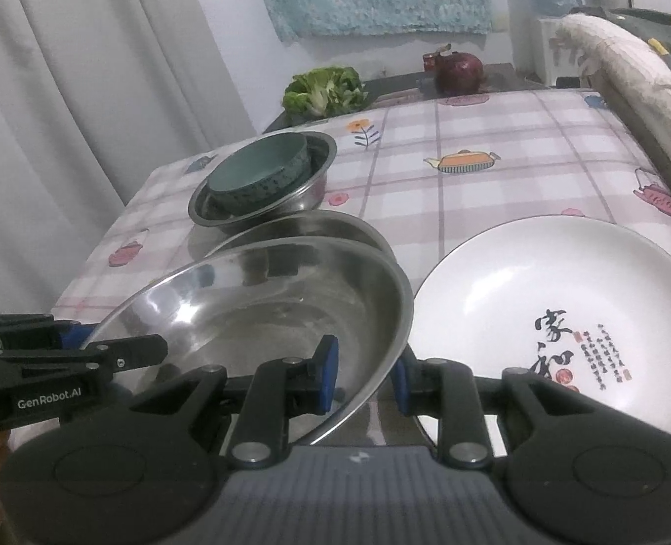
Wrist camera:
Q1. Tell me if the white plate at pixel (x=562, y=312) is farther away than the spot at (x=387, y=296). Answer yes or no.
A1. yes

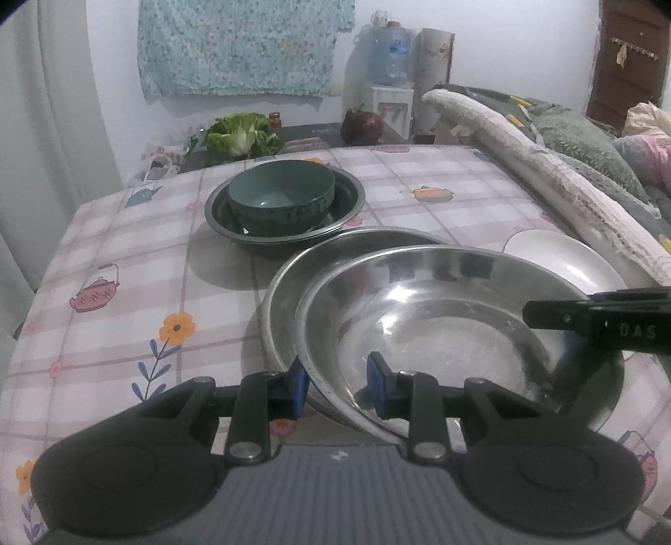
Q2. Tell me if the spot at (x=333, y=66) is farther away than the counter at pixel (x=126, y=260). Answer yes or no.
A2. yes

